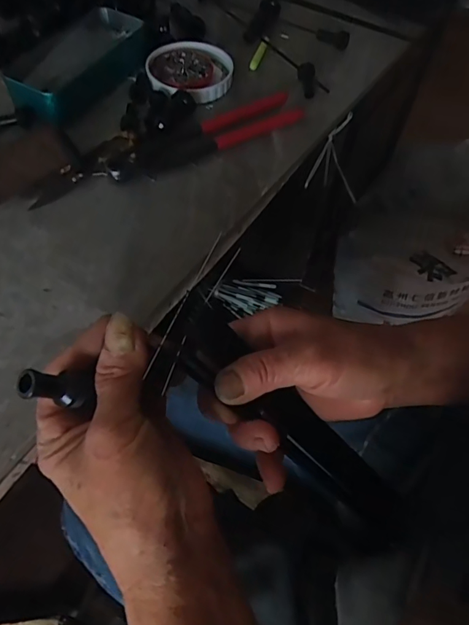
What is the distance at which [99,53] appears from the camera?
0.466m

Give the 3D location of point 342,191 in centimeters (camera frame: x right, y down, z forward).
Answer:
(21.8, -24.4, 91.8)

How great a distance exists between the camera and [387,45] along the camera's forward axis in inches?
22.38

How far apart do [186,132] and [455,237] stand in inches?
22.38

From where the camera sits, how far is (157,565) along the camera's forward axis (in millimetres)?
194

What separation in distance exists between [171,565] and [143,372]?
0.291ft

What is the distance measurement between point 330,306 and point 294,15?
80.3 centimetres

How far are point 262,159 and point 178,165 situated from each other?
0.262ft

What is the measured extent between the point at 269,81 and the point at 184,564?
0.470 m

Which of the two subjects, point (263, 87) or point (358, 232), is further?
point (358, 232)

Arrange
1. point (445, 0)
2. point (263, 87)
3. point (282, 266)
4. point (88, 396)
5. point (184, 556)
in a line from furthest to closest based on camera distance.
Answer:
point (282, 266) → point (445, 0) → point (263, 87) → point (88, 396) → point (184, 556)

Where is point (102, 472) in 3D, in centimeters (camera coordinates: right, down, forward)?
(-5.9, 7.1, 20.2)

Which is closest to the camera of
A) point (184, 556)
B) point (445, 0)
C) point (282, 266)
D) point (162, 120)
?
point (184, 556)

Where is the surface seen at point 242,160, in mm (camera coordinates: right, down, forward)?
(8, -143, 428)

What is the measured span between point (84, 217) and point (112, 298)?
88 mm

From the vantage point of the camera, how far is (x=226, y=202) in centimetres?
39.8

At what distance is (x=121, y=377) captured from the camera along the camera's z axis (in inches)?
8.83

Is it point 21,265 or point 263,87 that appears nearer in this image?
point 21,265

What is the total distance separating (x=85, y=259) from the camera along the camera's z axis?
0.359 meters

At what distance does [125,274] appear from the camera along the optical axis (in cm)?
35.2

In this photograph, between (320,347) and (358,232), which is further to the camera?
(358,232)

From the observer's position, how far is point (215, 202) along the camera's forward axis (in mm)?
400

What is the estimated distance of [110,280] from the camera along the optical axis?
34.9 centimetres
